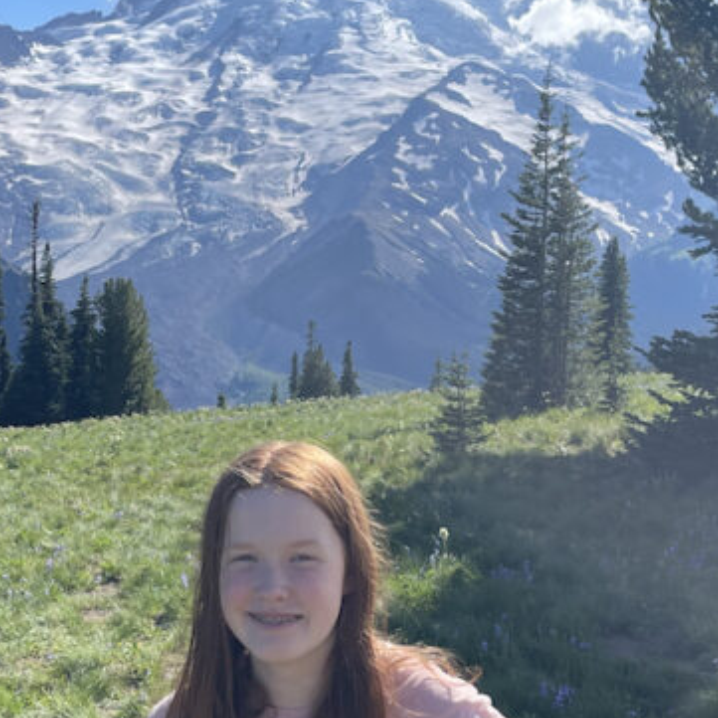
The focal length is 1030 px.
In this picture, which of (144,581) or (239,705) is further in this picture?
(144,581)

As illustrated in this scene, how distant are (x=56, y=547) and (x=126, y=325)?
210 ft

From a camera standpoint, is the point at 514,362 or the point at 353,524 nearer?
the point at 353,524

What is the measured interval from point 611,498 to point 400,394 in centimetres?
2472

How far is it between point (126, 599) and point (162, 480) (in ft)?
23.7

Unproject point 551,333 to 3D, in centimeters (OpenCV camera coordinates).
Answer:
(633, -86, 3481)

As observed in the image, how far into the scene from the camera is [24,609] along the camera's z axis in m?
11.7

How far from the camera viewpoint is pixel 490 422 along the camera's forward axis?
26.0m

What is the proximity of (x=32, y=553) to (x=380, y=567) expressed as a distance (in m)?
11.9

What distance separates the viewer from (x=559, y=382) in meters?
34.1

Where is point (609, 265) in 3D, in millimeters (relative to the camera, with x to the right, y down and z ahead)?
(17225, -6495, 72958)

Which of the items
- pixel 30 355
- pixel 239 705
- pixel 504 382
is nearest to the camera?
pixel 239 705

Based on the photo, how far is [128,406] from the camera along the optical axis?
7602 centimetres

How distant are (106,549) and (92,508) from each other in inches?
108

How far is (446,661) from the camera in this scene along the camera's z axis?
3.33 meters

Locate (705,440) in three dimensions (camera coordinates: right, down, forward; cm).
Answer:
(575, 137, 1780)

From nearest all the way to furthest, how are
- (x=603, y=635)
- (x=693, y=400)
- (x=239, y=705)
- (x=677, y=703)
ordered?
1. (x=239, y=705)
2. (x=677, y=703)
3. (x=603, y=635)
4. (x=693, y=400)

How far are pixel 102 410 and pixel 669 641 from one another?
68.4 metres

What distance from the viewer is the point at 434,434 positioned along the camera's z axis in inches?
945

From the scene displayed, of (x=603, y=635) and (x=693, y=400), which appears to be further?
(x=693, y=400)

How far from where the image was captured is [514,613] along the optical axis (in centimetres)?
1067

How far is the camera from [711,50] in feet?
60.9

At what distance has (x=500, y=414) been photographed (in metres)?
29.8
